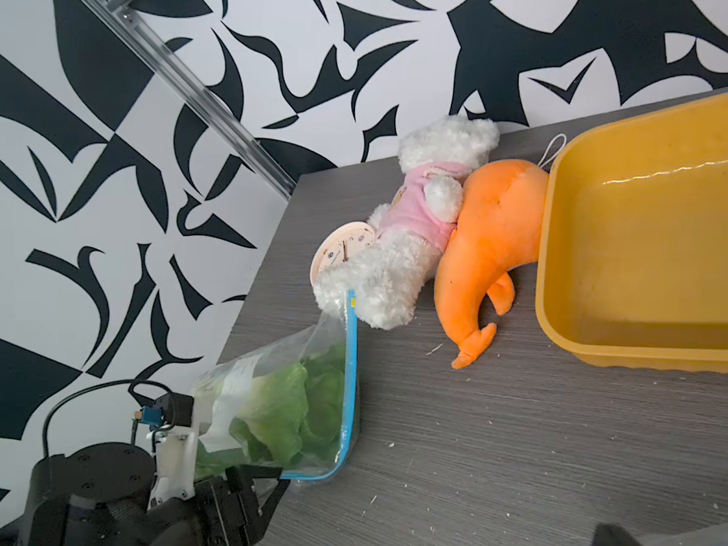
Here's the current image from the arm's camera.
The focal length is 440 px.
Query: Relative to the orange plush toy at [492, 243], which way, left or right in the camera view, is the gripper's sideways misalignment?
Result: left
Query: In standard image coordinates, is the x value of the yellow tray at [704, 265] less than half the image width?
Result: no
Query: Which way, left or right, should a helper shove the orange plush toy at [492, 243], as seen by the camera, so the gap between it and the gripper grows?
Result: right
